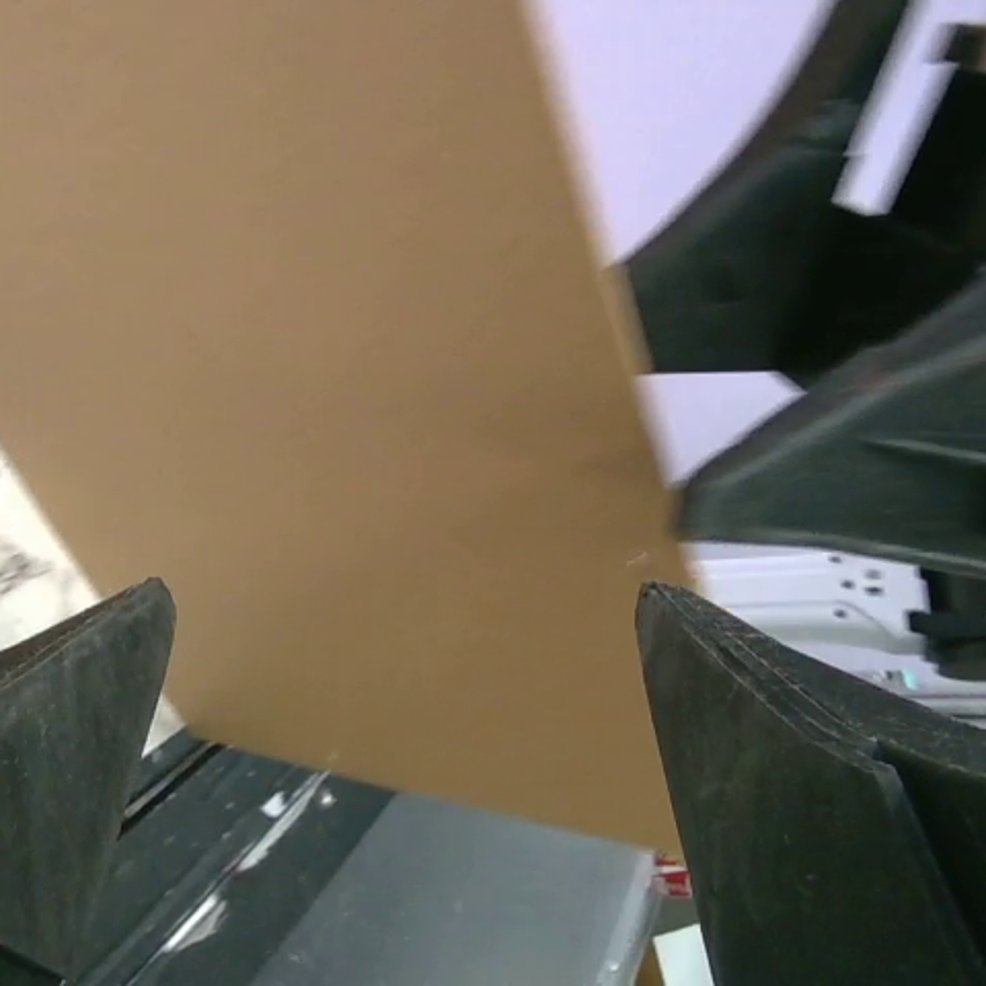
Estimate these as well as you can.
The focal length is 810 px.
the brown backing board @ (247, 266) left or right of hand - Left.
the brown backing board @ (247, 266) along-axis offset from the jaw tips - 10.5 centimeters.
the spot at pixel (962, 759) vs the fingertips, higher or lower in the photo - Lower.
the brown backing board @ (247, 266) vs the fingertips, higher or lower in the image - Higher.
